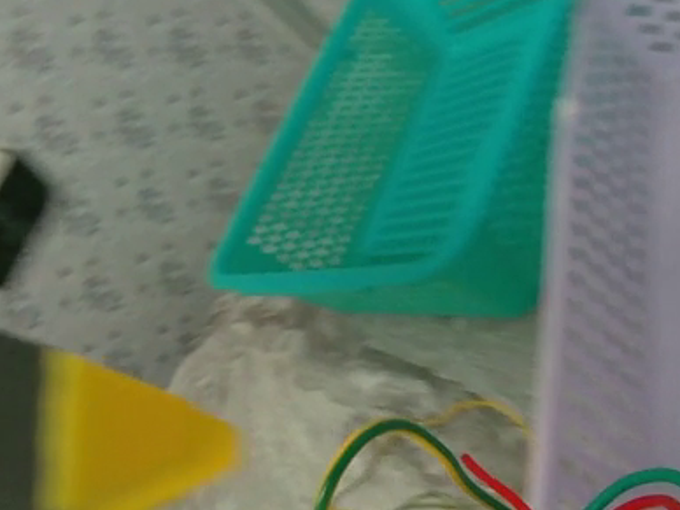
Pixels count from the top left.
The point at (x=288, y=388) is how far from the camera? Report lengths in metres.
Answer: 0.552 metres
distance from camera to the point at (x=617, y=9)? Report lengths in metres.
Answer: 0.416 metres
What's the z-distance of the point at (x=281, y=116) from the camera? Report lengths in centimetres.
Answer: 86.4 centimetres
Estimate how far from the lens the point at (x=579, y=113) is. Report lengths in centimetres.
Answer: 36.7 centimetres
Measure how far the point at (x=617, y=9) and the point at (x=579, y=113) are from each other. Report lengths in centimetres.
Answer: 9.4 centimetres
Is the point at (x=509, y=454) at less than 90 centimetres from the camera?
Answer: yes
